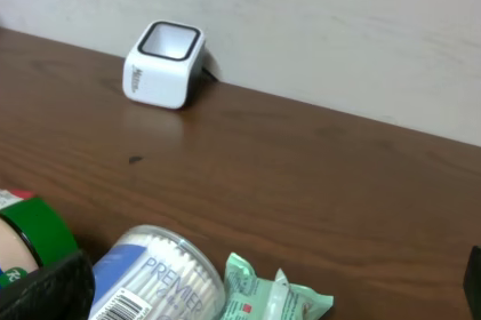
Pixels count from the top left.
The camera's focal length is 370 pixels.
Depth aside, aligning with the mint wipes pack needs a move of 0.0 cm right and 12.4 cm down.
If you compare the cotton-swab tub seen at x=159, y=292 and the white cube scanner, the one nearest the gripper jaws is the cotton-swab tub.
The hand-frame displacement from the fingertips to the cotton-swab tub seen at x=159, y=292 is 5.9 cm left, 7.8 cm down and 7.1 cm forward.
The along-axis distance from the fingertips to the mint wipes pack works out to 10.2 cm.
